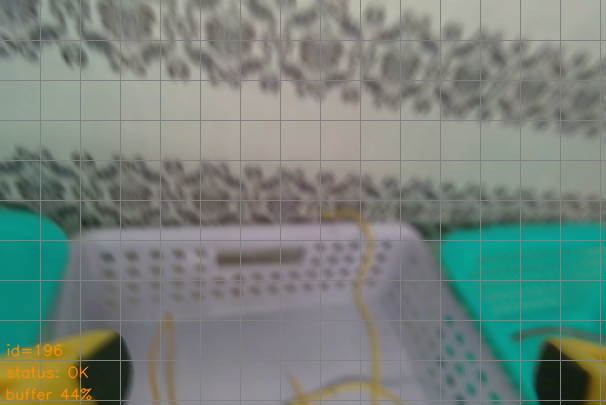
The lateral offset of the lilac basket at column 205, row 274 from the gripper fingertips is 91 mm left.
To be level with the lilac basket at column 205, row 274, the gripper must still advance 187 mm.
